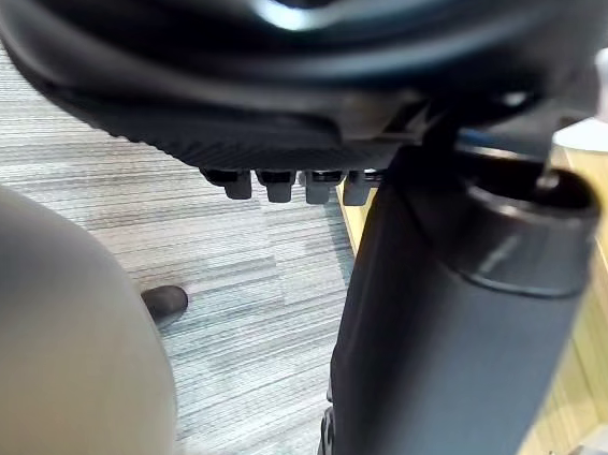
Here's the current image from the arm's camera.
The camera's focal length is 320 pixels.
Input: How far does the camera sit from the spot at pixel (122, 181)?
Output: 548 mm
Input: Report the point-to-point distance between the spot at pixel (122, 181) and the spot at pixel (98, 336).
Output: 461 mm
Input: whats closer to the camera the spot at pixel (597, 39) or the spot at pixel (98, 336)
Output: the spot at pixel (597, 39)
